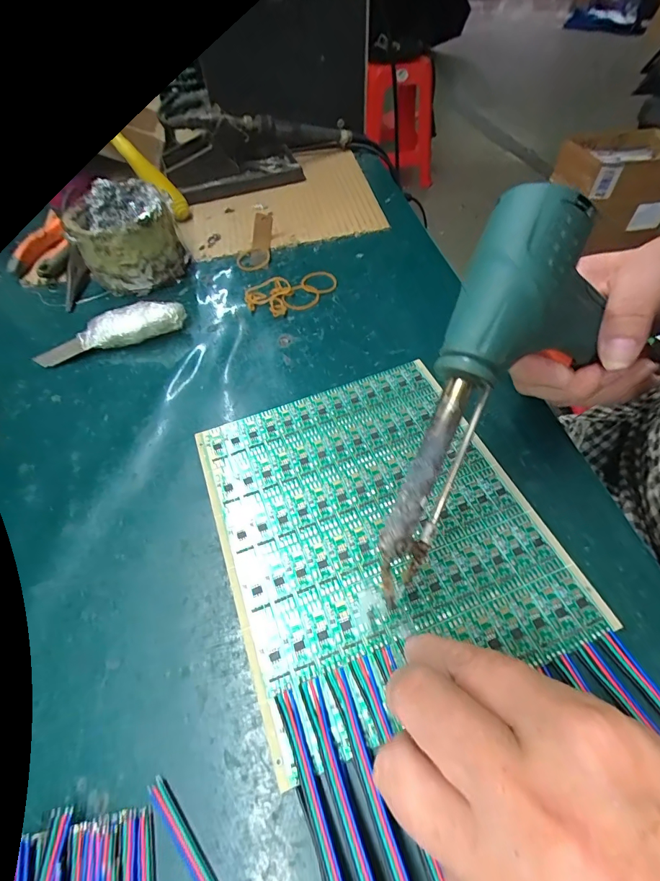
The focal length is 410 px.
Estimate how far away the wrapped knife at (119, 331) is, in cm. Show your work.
Opposite edges: (32, 359), (186, 313)
Actual span across the line of sight ≈ 12.7 cm
Apparent span = √((186 − 32)² + (359 − 313)²) = 161 px
Depth = focal length × actual span / apparent span = 410 × 12.7 / 161 = 32.3 cm
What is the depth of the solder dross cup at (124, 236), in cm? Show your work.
Opposite edges: (65, 236), (179, 236)
Actual span across the line of sight ≈ 9.8 cm
Apparent span = 179 − 65 = 114 px
Depth = focal length × actual span / apparent span = 410 × 9.8 / 114 = 35.2 cm
